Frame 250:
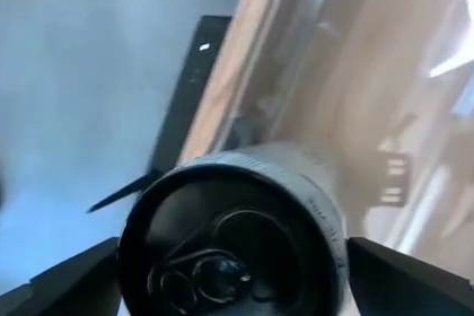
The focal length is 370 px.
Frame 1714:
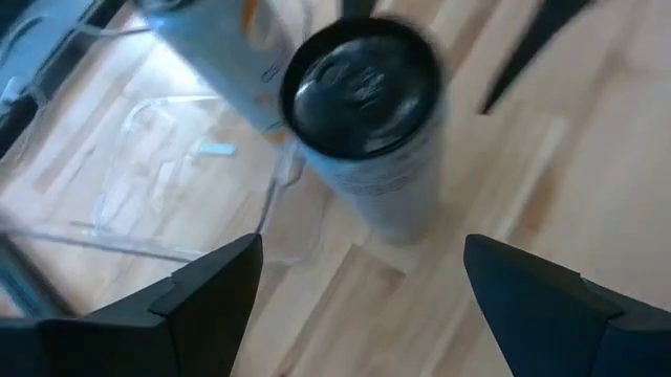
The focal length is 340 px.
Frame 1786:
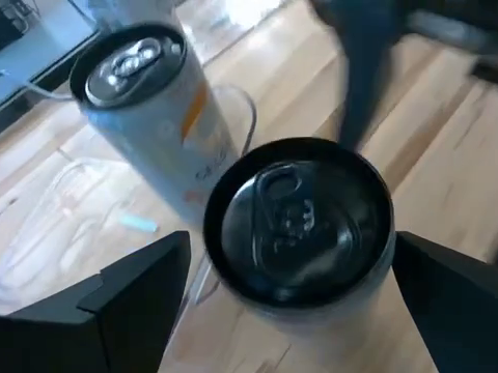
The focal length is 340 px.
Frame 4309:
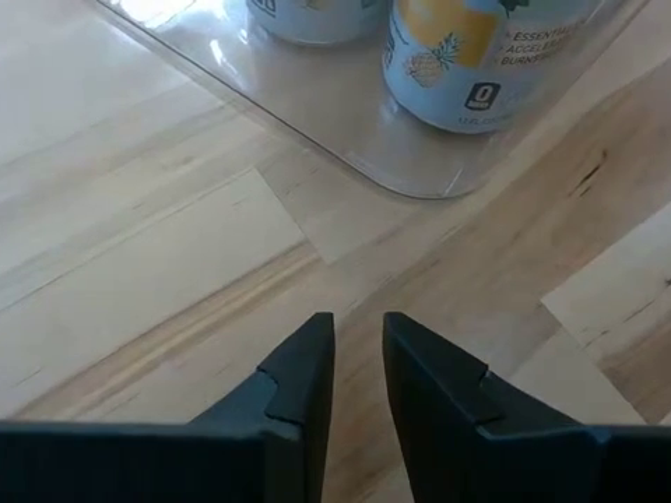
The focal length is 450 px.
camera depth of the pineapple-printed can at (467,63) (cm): 12.1
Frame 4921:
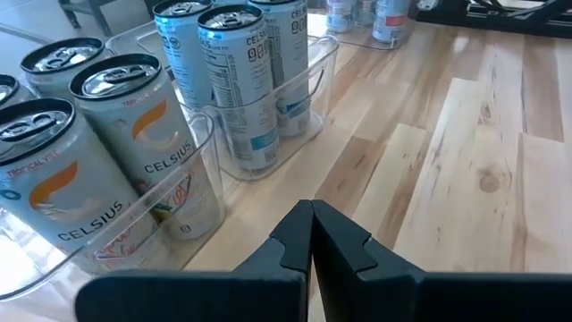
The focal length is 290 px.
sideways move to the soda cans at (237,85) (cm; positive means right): -5.3
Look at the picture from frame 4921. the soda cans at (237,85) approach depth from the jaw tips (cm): 15.4
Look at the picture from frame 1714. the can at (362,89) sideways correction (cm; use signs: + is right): -0.2
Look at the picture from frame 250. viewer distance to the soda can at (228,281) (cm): 8.6
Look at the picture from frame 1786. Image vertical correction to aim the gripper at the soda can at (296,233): up
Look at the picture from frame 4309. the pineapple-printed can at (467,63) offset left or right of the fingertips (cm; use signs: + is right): +2.9
